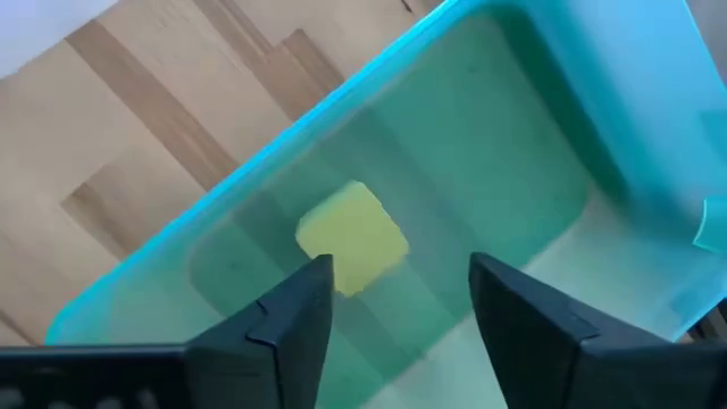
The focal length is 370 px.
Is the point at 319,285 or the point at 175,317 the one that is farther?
the point at 175,317

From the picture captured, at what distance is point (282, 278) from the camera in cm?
16.1

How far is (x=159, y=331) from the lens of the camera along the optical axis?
0.154m

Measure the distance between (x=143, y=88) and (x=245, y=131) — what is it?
40 millimetres

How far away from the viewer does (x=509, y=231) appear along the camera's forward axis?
17.7cm

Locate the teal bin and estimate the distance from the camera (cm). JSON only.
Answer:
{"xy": [534, 148], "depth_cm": 17.1}

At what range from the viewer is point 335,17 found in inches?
5.82

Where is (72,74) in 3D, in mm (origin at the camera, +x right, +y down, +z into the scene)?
(-110, -48, 134)

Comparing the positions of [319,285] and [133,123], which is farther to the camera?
[133,123]

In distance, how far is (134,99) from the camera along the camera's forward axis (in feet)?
0.457

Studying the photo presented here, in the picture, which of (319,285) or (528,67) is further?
(528,67)

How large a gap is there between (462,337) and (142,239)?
15.3 centimetres

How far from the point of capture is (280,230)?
0.156 m

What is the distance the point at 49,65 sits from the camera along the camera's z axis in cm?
13.2

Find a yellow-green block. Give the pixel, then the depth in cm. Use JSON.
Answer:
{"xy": [353, 238], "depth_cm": 12.7}

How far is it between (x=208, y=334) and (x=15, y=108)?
136mm

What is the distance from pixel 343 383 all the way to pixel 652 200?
161 mm

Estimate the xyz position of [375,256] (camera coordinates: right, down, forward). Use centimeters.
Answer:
(0.2, 1.8, 12.9)

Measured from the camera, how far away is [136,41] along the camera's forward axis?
136 mm
